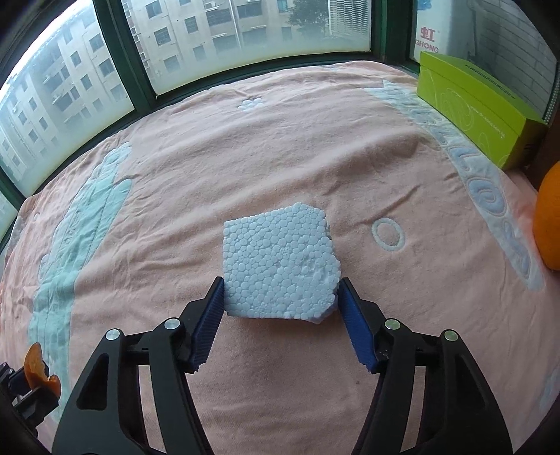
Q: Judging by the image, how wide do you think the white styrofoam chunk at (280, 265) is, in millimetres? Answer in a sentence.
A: Side to side, the width of the white styrofoam chunk at (280, 265) is about 64 millimetres.
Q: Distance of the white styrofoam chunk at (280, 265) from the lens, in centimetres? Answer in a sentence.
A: From where the picture was taken, the white styrofoam chunk at (280, 265) is about 11.0 centimetres away.
